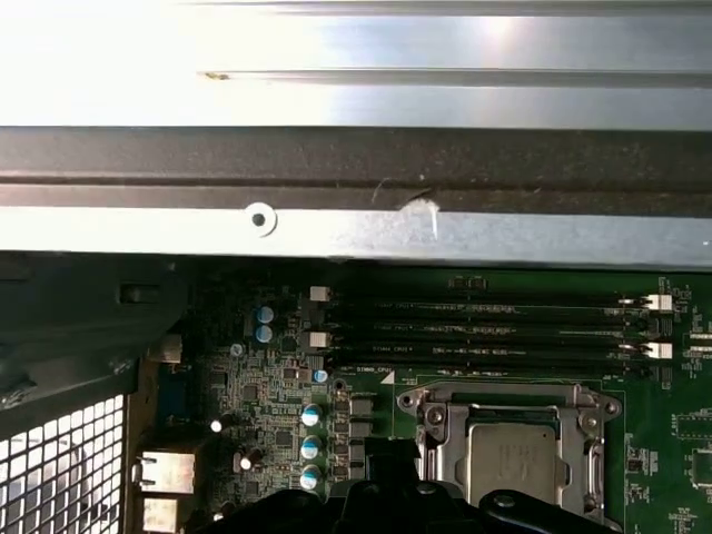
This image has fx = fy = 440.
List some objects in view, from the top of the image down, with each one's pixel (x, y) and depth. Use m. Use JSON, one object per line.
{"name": "black memory slot", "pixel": [359, 295], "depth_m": 0.208}
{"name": "black memory slot", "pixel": [383, 309], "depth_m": 0.208}
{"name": "blue silver capacitor", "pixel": [265, 314], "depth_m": 0.204}
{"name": "black memory slot", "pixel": [413, 330], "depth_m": 0.207}
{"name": "blue silver capacitor", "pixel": [264, 334], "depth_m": 0.204}
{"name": "black memory slot", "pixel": [404, 350], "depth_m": 0.207}
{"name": "black memory slot", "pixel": [593, 363], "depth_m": 0.201}
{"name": "green motherboard", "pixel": [589, 394], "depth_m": 0.201}
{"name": "blue silver capacitor", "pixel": [310, 416], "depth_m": 0.201}
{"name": "silver CPU processor", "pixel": [545, 443], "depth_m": 0.195}
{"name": "blue silver capacitor", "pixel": [310, 447], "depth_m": 0.200}
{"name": "blue silver capacitor", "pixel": [310, 476], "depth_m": 0.200}

